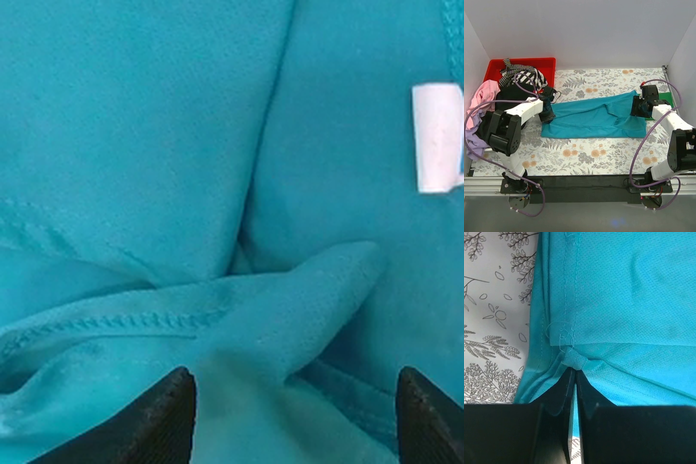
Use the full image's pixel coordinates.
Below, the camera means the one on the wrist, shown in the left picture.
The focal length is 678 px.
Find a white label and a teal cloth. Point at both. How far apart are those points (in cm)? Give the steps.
White label: at (440, 138), depth ≈ 16.5 cm
Teal cloth: at (93, 83), depth ≈ 17.6 cm
Difference across the image ≈ 9.0 cm
Depth difference = 17.6 - 16.5 = 1.1 cm
Total distance = √(difference across the image² + depth difference²) = √(9.0² + 1.1²) = 9.1 cm
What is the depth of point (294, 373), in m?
0.19
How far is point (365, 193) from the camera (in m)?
0.18
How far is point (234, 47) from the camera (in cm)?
16.9
